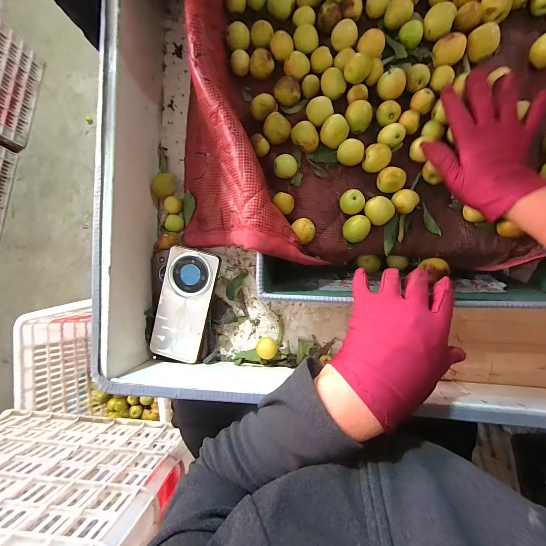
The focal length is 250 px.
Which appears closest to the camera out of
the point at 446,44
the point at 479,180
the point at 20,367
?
the point at 479,180

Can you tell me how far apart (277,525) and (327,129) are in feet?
1.372

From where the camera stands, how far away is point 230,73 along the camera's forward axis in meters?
0.375

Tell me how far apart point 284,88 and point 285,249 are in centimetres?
23.2

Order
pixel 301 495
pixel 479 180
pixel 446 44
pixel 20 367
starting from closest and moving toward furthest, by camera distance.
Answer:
pixel 301 495
pixel 479 180
pixel 446 44
pixel 20 367

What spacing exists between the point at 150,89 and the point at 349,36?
0.299 metres

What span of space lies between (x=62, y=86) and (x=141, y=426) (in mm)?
1898

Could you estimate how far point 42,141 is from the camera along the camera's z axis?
52.97 inches

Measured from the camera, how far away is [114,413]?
73.1 cm

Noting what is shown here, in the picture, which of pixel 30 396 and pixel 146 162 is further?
pixel 30 396

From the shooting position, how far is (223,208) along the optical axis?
13.75 inches

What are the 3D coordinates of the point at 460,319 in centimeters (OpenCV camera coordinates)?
(26.8, 6.7, 36.4)

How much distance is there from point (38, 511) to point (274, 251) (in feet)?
1.409

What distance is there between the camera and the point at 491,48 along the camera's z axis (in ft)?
1.105

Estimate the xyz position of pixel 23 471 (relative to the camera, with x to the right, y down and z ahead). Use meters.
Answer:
(-0.372, 0.296, 0.379)

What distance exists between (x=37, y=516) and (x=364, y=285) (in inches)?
18.72

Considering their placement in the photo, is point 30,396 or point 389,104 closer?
point 389,104

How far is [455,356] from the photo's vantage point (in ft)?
0.839

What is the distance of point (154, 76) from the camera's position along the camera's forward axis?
1.307ft

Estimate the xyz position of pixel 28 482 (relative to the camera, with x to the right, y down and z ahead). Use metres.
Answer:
(-0.342, 0.294, 0.356)

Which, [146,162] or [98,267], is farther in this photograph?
[146,162]

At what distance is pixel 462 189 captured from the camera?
30.4 centimetres

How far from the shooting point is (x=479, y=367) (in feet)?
1.082
